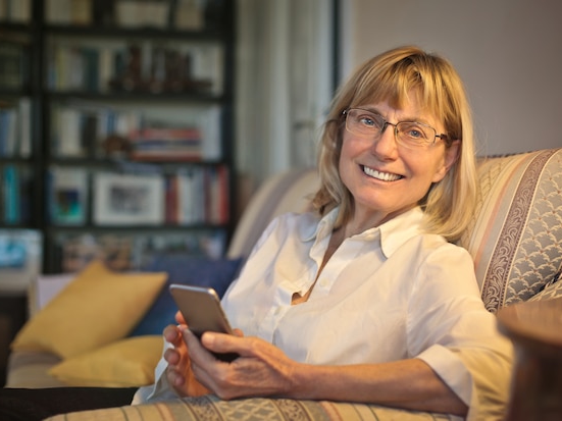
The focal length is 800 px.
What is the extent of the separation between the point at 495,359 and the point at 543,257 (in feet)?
0.74

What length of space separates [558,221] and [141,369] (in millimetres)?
1073

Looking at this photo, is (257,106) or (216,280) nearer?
(216,280)

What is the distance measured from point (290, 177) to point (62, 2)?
2.43 m

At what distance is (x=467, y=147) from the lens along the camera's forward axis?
1.43 meters

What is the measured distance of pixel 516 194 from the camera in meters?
1.34

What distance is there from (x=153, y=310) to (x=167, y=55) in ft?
7.41

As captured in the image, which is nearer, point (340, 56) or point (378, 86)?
point (378, 86)

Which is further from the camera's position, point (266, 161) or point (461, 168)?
point (266, 161)

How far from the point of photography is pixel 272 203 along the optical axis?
2631 mm

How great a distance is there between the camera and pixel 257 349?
3.71 feet

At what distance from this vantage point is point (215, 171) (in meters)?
4.38

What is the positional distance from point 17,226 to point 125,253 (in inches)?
22.9

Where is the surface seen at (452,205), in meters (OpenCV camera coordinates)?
(0.31, -0.01, 1.46)

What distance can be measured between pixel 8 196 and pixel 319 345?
10.8 feet

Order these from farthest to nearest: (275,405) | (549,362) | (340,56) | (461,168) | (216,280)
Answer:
(340,56)
(216,280)
(461,168)
(275,405)
(549,362)

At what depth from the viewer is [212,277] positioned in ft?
7.76

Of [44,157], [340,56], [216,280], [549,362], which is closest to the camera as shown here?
[549,362]

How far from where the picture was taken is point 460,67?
2.04 m

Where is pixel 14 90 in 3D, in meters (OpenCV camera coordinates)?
(-1.40, -0.64, 4.21)

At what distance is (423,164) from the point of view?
1.45 m

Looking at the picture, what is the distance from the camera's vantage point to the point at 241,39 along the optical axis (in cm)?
488

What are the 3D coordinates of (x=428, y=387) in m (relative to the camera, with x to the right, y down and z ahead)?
(0.20, 0.24, 1.11)
